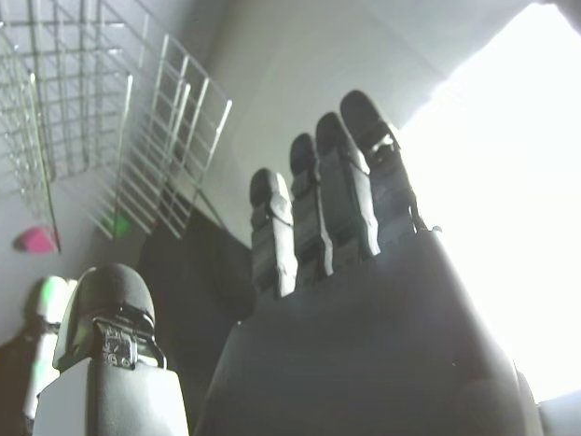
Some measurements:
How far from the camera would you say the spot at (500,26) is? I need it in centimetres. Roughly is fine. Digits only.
30
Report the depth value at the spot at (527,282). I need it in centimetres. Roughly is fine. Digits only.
40
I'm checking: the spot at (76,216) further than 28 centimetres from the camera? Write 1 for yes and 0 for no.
1
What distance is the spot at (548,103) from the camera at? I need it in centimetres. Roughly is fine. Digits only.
30
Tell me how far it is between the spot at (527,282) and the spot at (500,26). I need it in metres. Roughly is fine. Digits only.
0.32
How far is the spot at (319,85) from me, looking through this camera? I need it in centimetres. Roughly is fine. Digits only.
39
